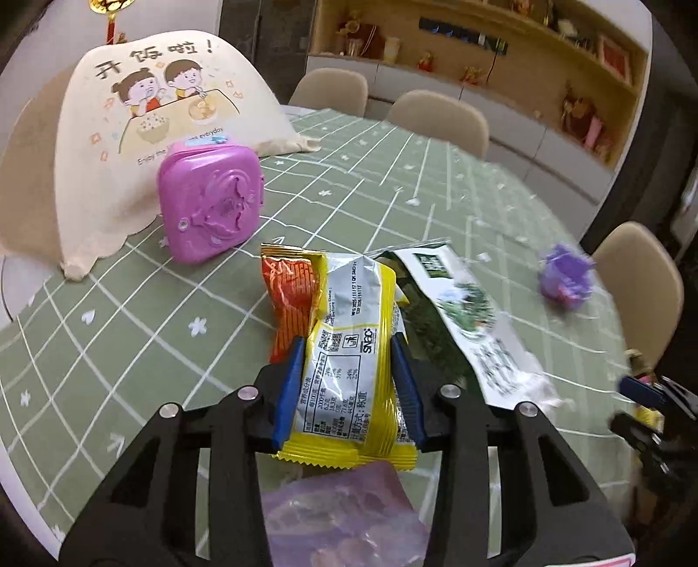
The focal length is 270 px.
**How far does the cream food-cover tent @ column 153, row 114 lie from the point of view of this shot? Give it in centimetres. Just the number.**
19.8

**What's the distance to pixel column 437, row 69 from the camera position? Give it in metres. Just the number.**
1.049

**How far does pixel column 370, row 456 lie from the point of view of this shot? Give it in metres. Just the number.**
0.096

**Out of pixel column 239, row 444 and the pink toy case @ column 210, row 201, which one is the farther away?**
pink toy case @ column 210, row 201

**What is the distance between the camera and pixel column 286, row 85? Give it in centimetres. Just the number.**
126.1

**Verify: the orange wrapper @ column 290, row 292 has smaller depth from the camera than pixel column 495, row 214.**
yes

